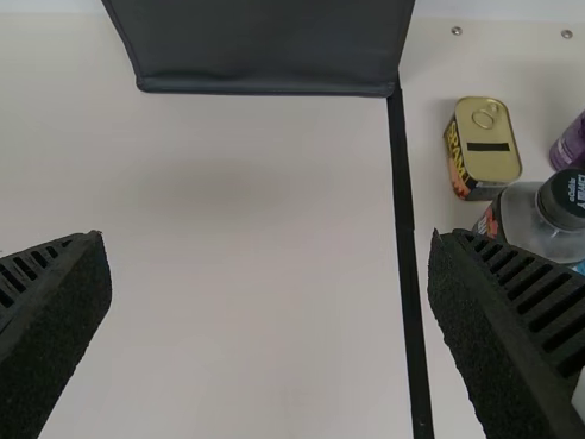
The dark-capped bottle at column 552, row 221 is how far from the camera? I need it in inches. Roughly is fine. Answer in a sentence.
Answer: The depth is 12 in.
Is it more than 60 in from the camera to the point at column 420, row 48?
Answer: No
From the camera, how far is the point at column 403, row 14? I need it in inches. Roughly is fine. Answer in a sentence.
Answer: Its depth is about 18 in.
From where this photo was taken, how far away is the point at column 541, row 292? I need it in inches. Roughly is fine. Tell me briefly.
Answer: Estimated at 3 in.
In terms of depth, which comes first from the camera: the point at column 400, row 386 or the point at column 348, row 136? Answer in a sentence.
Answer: That would be the point at column 400, row 386.
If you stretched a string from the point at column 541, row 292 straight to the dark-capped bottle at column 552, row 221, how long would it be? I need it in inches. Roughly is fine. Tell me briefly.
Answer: roughly 10 in
